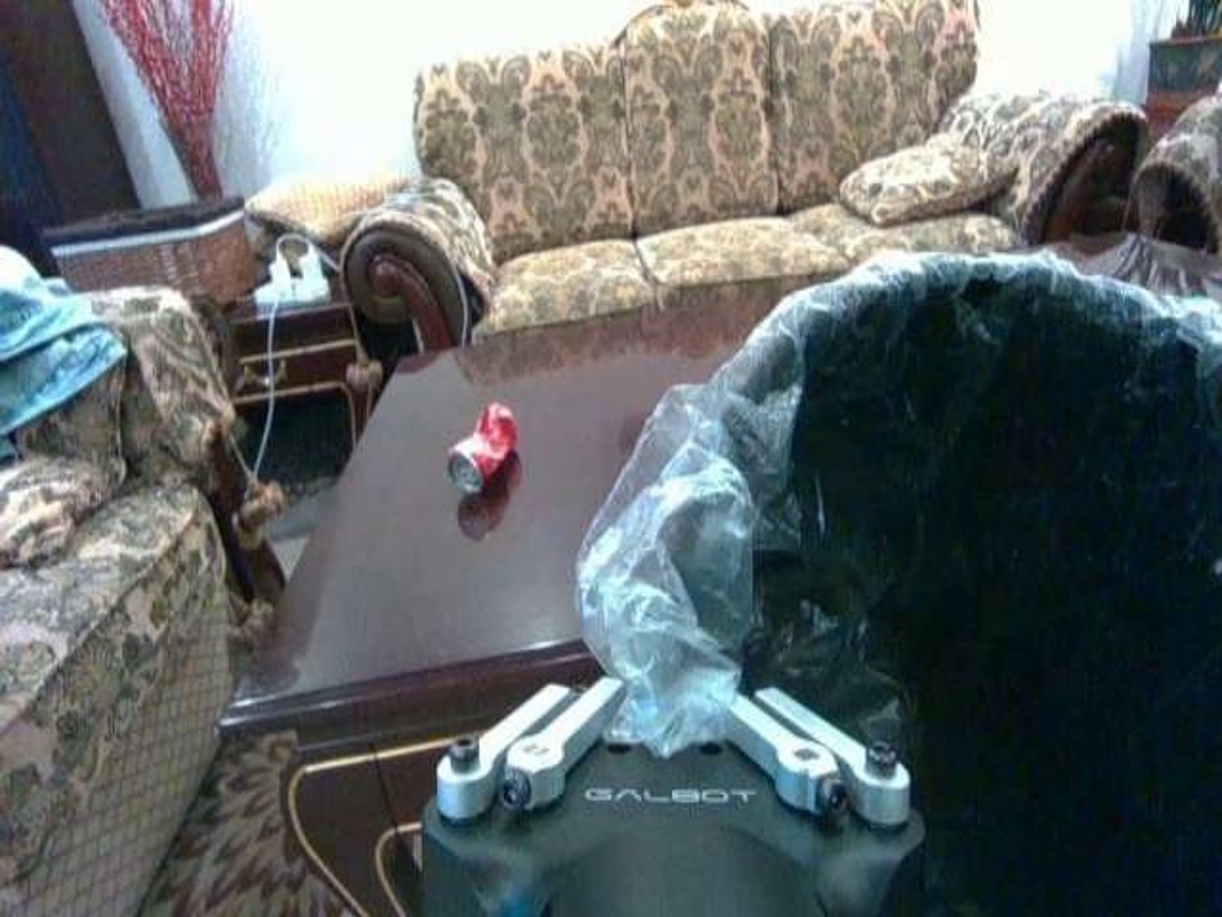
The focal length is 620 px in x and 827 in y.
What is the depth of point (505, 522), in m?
0.793
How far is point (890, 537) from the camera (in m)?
0.216
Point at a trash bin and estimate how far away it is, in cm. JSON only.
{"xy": [930, 514], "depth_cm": 21.3}
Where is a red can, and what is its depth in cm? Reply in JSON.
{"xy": [482, 453], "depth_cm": 83.6}
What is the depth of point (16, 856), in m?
0.739
